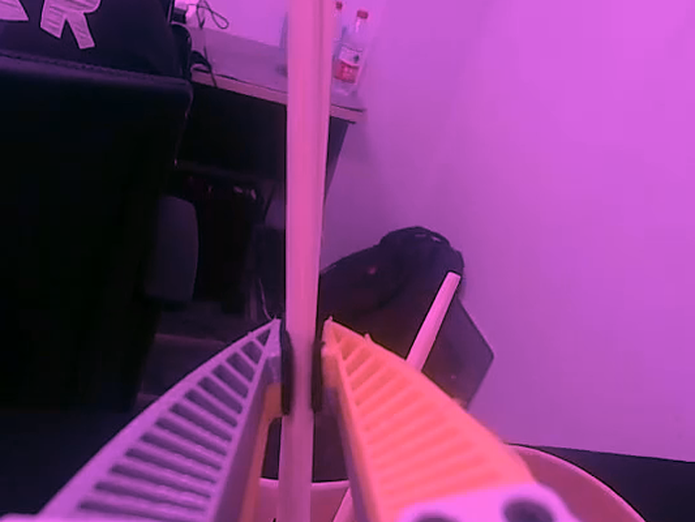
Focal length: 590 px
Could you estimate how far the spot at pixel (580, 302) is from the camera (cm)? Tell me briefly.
About 88.8 cm.
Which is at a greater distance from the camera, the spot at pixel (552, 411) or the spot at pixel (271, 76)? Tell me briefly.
The spot at pixel (271, 76), I'd say.
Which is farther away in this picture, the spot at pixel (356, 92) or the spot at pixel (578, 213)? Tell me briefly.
The spot at pixel (356, 92), I'd say.
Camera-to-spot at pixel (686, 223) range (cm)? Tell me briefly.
It's about 74.6 cm away.
